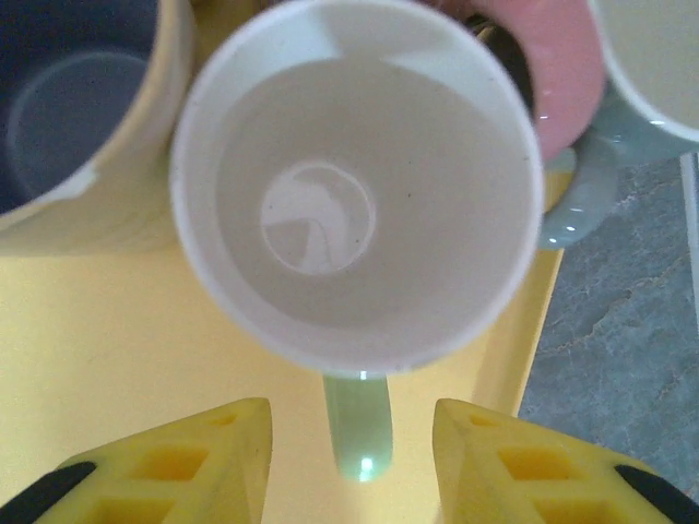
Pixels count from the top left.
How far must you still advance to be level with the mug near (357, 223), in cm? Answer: About 9.4 centimetres
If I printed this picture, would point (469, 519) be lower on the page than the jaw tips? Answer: Yes
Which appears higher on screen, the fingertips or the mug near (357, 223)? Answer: The mug near (357, 223)
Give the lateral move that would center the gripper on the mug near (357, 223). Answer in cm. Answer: 0.1 centimetres right
